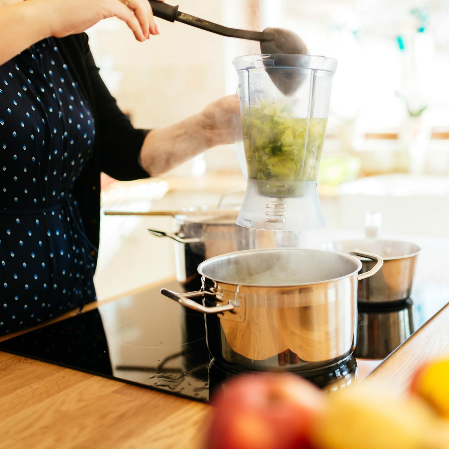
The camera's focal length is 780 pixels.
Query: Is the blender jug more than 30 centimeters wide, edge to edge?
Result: no
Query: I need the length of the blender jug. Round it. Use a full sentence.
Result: Taking its longest dimension, the blender jug measures about 26 centimeters.
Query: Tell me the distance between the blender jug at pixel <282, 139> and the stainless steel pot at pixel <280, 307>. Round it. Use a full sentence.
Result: The 3D distance between the blender jug at pixel <282, 139> and the stainless steel pot at pixel <280, 307> comes to 29 centimeters.
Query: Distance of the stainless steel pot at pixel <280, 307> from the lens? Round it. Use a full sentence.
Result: The stainless steel pot at pixel <280, 307> sits 96 centimeters from the camera.
